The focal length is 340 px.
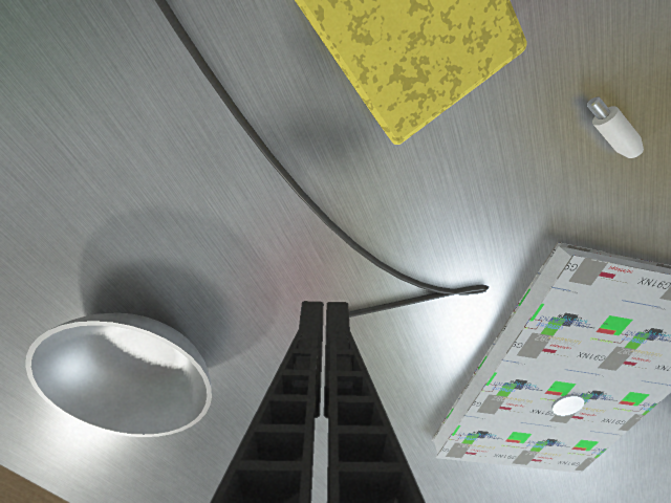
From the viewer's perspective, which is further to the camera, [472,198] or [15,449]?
[15,449]

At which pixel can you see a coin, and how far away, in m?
(567,405), 0.257 m

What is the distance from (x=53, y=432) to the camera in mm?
288

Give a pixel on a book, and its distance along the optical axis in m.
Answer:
[564,352], 0.230 m

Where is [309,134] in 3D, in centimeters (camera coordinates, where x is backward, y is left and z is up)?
(-16.9, 1.3, 5.9)

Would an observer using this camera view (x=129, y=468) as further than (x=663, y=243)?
Yes

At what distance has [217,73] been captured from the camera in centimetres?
15.4

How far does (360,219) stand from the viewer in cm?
19.3

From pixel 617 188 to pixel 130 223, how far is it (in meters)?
0.273

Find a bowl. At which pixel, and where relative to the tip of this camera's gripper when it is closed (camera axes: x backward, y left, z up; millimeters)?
(121, 374), offset (-137, 154, -69)

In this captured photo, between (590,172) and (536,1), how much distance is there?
0.091 metres

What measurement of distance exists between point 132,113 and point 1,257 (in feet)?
0.421

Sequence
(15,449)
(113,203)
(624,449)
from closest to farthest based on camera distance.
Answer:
1. (113,203)
2. (15,449)
3. (624,449)

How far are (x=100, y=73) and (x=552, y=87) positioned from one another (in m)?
0.210

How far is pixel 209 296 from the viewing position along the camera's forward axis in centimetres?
21.8

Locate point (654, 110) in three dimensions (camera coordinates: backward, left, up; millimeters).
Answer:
(-167, -158, 70)

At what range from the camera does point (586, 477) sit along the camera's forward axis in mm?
350

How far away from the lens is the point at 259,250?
0.202m

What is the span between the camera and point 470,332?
24.1 cm

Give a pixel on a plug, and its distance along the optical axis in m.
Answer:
(615, 128), 0.160 m

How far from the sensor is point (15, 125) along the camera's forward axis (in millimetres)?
163
